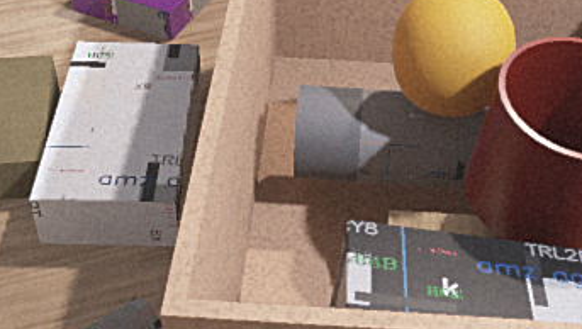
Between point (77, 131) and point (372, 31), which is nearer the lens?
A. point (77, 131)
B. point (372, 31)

A. point (77, 131)

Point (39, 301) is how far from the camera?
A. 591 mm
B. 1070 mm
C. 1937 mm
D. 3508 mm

A. 591 mm

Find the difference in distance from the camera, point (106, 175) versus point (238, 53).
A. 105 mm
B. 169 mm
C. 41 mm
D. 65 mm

A. 105 mm

